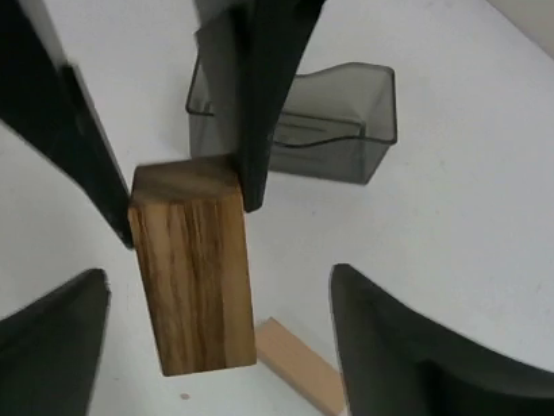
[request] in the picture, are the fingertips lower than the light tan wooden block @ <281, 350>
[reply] no
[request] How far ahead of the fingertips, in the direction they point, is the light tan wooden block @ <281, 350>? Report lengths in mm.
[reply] 76 millimetres
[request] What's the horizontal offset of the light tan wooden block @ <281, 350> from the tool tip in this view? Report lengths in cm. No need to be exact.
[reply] right by 4 centimetres
